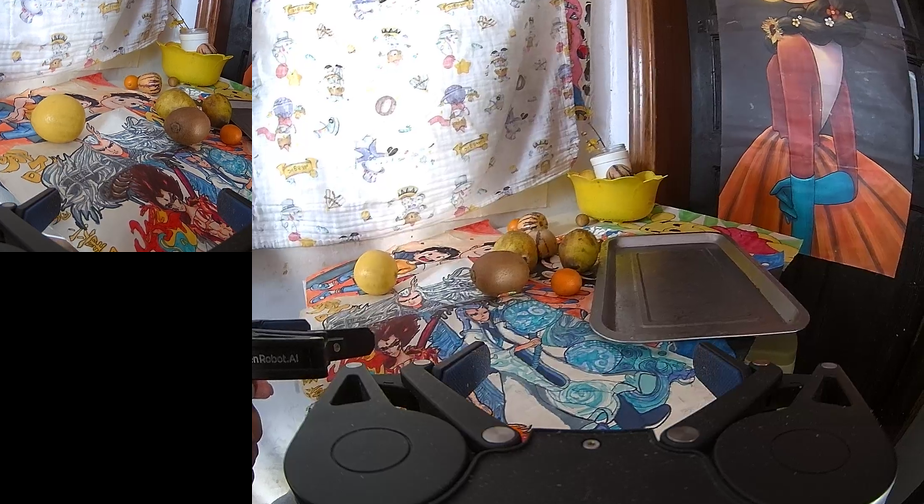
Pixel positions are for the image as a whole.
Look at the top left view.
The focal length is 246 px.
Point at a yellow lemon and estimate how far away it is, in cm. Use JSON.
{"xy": [58, 118], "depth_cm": 25.4}
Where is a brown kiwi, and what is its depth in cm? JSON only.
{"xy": [186, 125], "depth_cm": 30.4}
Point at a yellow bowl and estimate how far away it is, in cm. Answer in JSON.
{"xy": [191, 64], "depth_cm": 60.9}
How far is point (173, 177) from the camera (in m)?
0.227
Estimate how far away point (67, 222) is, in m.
0.147
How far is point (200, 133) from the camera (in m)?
0.308
